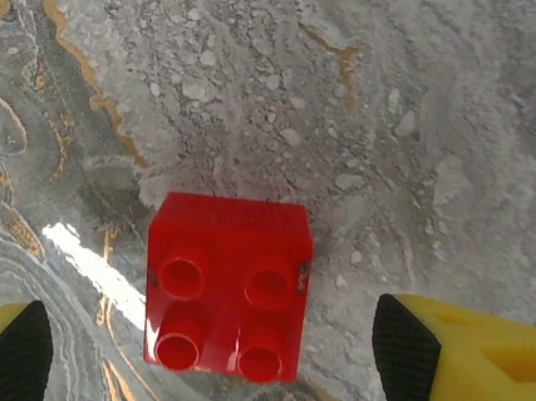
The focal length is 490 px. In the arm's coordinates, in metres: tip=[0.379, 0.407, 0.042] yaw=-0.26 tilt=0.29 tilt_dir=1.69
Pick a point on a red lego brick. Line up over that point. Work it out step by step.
Red lego brick: at (229, 287)
Where the gripper would land: (211, 314)
Offset right in the picture ≈ 0.003 m
Offset up in the picture ≈ 0.006 m
Picture right, in the arm's axes = (cos(yaw), sin(yaw)) = (cos(-0.26), sin(-0.26)) = (0.966, -0.257)
Picture up, in the arm's axes = (-sin(yaw), cos(yaw)) = (0.257, 0.966)
Move = offset right · picture right + offset up · picture up = 0.003 · (0.966, -0.257) + 0.006 · (0.257, 0.966) = (0.004, 0.005) m
Target = tip + move = (0.379, 0.407) + (0.004, 0.005) = (0.383, 0.412) m
Length of the move = √(0.004² + 0.005²) = 0.006 m
Lined up already (within 0.02 m)? 0.006 < 0.02, so yes
